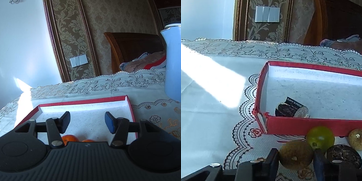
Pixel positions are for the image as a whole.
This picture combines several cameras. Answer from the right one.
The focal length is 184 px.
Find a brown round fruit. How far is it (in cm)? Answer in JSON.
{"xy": [296, 154], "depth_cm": 13.6}
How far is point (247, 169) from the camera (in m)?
0.092
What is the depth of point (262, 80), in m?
0.296
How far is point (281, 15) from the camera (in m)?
0.976
